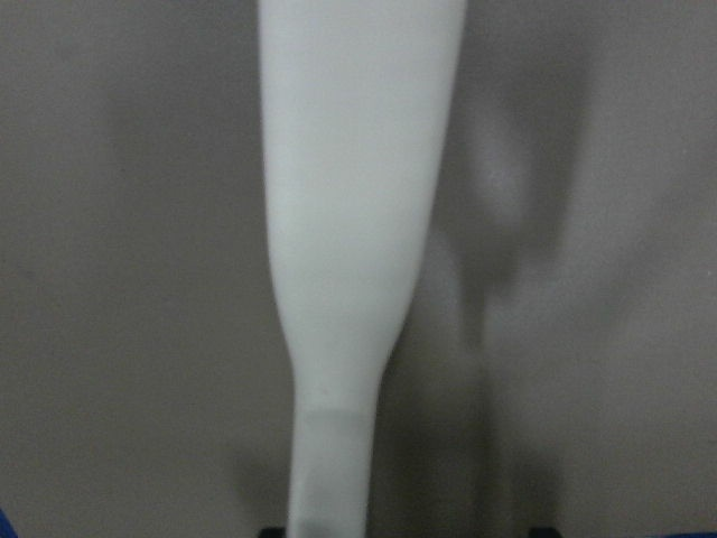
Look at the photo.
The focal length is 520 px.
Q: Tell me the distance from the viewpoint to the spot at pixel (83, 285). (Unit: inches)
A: ~7.8 inches
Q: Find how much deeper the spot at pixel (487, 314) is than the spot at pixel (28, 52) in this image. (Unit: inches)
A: ~1.5 inches
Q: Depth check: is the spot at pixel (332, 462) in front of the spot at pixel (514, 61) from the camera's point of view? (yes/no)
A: No
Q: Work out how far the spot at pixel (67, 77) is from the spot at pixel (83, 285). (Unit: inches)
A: ~3.0 inches
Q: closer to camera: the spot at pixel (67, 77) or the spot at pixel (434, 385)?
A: The spot at pixel (67, 77)
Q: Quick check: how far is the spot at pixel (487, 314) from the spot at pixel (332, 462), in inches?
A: ~3.1 inches
